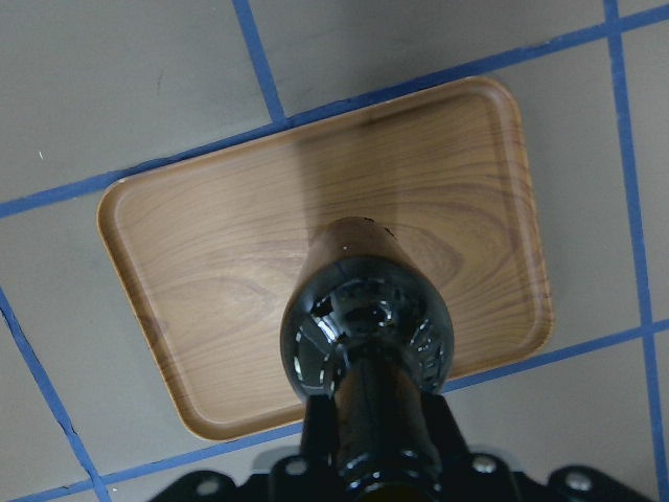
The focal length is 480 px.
Figure out whether pixel (364,290) or pixel (98,265) is nearer the camera.
a: pixel (98,265)
b: pixel (364,290)
b
Is the gap between the camera and pixel (125,261) smaller than 0.7 m?
a: No
b: Yes
b
what's the real distance pixel (30,27) to pixel (98,265)
a: 0.601 m
b: 0.316 m
c: 0.166 m
c
Measure the straight-line distance from pixel (125,261) to pixel (364,290).
a: 0.235 m
b: 0.824 m
c: 1.543 m
d: 0.440 m
a
Need to know the nearer one: pixel (30,27) or pixel (163,393).
a: pixel (30,27)
b: pixel (163,393)
a
